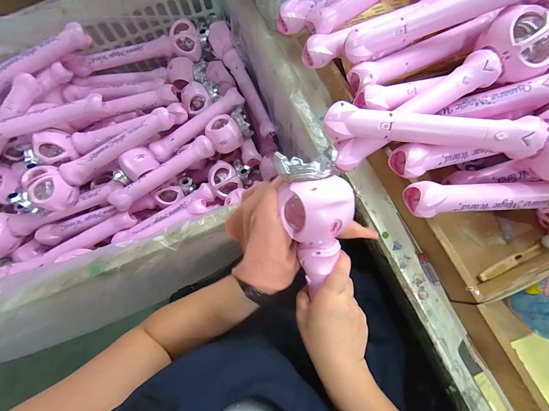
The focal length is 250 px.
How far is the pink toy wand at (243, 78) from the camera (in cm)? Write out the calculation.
Edge pixels: (212, 22), (265, 137)
Actual span across the line of sight ~ 33.5 cm
Span in pixels = sqrt((265 - 212)**2 + (137 - 22)**2) = 127 px
Depth = focal length * actual span / span in pixels = 250 * 33.5 / 127 = 65.9 cm
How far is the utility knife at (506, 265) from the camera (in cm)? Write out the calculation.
Edge pixels: (478, 279), (542, 246)
Actual span across the line of sight ~ 11.1 cm
Span in pixels = sqrt((542 - 478)**2 + (279 - 246)**2) = 72 px
Depth = focal length * actual span / span in pixels = 250 * 11.1 / 72 = 38.5 cm
